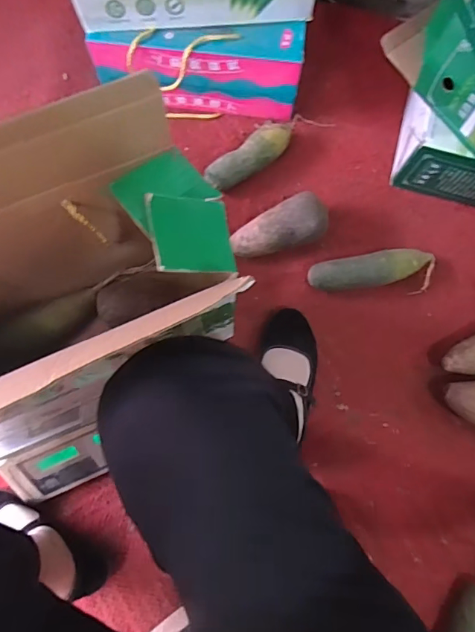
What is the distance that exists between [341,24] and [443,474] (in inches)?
31.79

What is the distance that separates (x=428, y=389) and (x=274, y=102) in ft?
1.781

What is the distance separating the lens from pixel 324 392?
68.9 cm

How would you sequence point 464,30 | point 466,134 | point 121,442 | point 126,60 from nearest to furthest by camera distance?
point 121,442
point 464,30
point 466,134
point 126,60

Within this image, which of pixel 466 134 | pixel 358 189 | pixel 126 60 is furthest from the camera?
pixel 358 189

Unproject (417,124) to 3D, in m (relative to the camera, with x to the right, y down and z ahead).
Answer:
(0.283, -0.302, 0.700)

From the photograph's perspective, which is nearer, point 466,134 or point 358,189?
point 466,134

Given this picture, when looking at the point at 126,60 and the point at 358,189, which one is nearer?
the point at 126,60

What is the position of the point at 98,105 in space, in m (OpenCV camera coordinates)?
(-0.098, -0.149, 0.313)

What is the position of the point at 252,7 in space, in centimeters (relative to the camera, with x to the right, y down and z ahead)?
(2.2, -45.7, 65.9)

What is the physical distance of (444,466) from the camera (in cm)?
69.3

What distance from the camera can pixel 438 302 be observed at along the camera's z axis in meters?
0.746

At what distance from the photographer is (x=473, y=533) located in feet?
2.192

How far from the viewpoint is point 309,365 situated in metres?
0.669

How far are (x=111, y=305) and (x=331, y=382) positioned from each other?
1.195 ft

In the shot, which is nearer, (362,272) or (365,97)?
(362,272)

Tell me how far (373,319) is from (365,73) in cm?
46.9

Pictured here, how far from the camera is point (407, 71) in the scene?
66.9 centimetres

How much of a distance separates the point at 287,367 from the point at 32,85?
70.8 centimetres

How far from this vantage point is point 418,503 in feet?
2.232

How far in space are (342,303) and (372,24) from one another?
536 mm

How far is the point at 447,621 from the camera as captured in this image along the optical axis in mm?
608

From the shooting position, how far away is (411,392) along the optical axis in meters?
0.712
